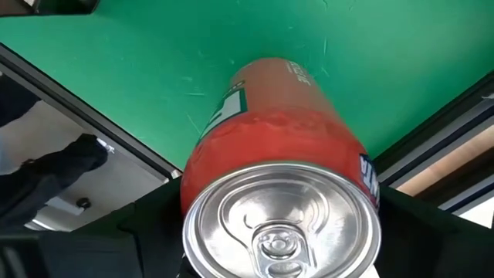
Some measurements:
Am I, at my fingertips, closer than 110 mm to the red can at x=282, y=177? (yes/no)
Yes

